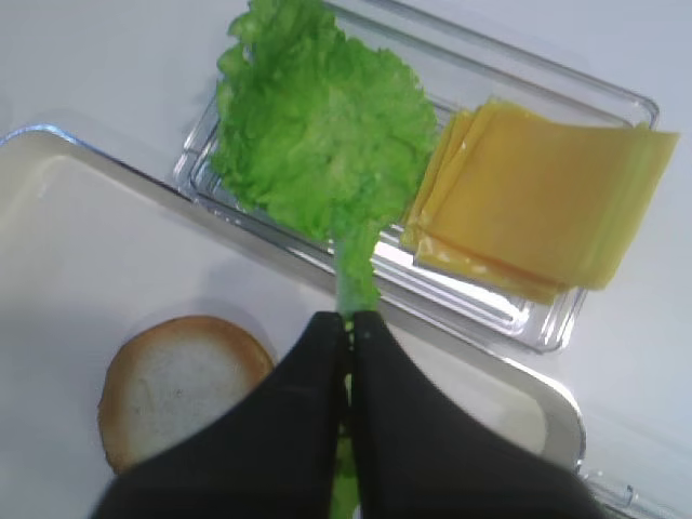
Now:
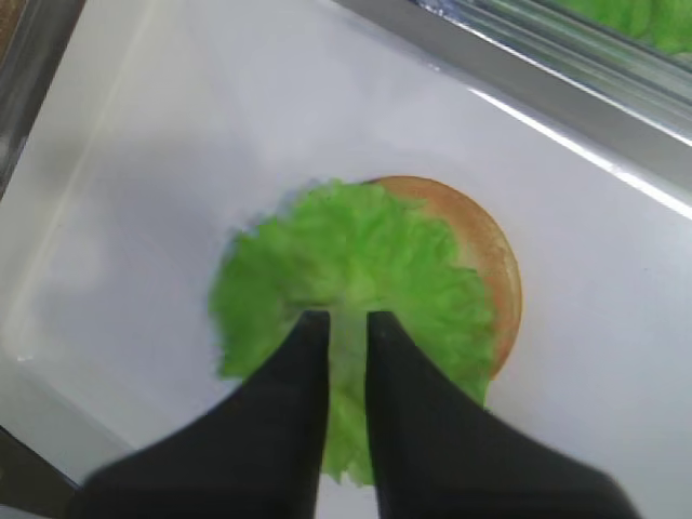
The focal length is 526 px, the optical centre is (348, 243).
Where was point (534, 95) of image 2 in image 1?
[283, 261]
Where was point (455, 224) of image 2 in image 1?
[229, 349]
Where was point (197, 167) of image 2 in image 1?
[40, 315]
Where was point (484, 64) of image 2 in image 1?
[250, 241]
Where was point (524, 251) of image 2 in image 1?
hidden
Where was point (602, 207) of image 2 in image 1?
hidden
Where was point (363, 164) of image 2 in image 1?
[171, 309]
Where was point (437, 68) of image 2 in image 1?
[223, 243]
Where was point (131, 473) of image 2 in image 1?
on the gripper
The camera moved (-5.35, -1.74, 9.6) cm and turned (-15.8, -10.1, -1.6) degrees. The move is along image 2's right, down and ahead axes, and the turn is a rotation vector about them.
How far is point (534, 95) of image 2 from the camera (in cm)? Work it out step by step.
In image 1: (283, 261)
Lens distortion: small
With the camera's turn undone = (283, 261) rotated by (15.8, 10.1, 1.6) degrees = (378, 113)
Disparity in x = 378 − 534 = -156 px
Pixels from centre = 378 − 348 = 30 px
Depth = (focal length × move right − pixels from centre × move ahead) / disparity = (526 × (-5.35) − 30 × 9.6) / (-156) = (-2814.1 − 288) / (-156) = -3102.1 / (-156) = 19.9 cm
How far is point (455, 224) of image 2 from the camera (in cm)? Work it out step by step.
In image 1: (229, 349)
Lens distortion: small
With the camera's turn undone = (229, 349) rotated by (15.8, 10.1, 1.6) degrees = (325, 199)
Disparity in x = 325 − 455 = -130 px
Pixels from centre = 325 − 348 = -23 px
Depth = (focal length × move right − pixels from centre × move ahead) / disparity = (526 × (-5.35) − (-23) × 9.6) / (-130) = (-2814.1 − (-220.8)) / (-130) = -2593.3 / (-130) = 19.9 cm
